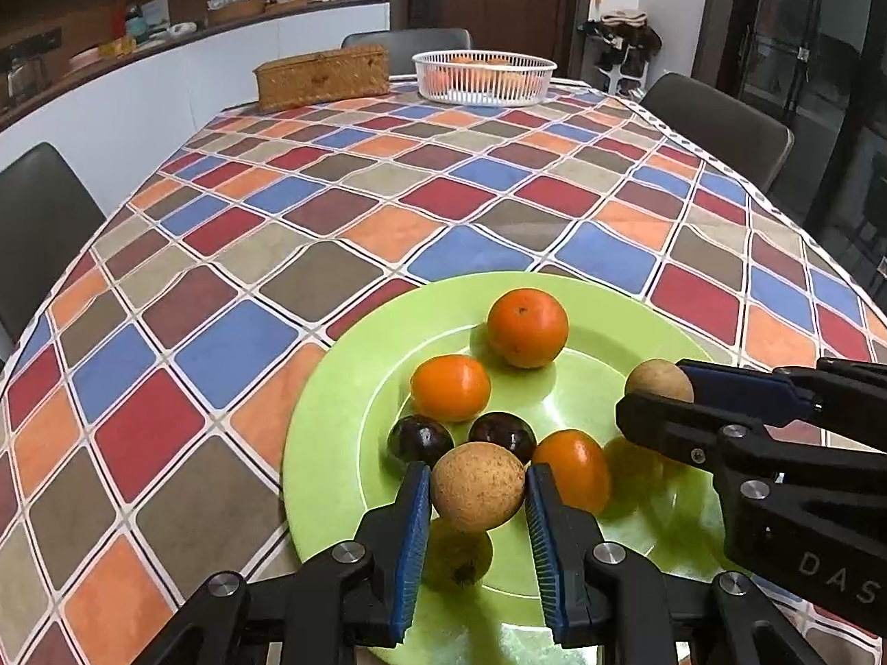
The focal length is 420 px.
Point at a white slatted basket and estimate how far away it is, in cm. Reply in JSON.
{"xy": [450, 76], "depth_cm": 57.4}
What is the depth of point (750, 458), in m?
0.085
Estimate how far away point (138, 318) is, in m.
0.241
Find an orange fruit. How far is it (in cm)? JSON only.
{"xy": [526, 323], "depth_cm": 19.9}
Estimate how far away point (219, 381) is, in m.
0.209
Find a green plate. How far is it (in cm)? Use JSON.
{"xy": [480, 645], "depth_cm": 12.2}
